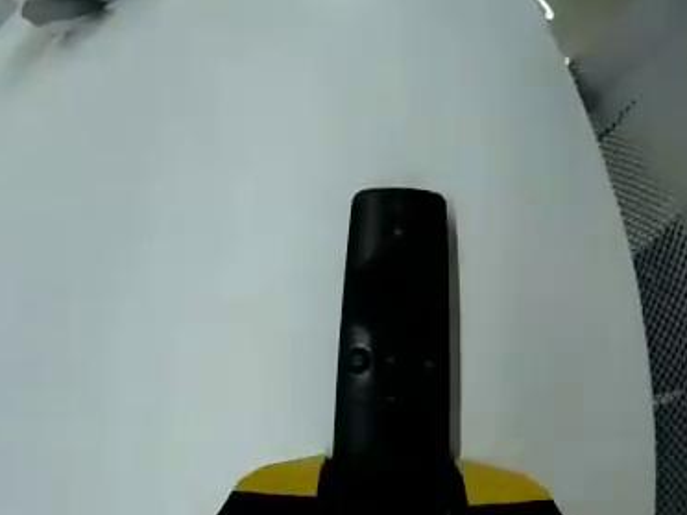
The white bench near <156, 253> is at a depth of 0.17m.
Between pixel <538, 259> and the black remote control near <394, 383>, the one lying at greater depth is pixel <538, 259>.
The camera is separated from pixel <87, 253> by 0.18m.
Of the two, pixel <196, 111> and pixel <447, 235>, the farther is pixel <196, 111>.
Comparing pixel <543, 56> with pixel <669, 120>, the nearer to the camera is pixel <669, 120>.
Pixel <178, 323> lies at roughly 0.16m from the camera.
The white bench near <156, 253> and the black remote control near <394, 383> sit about 0.13m from each other.
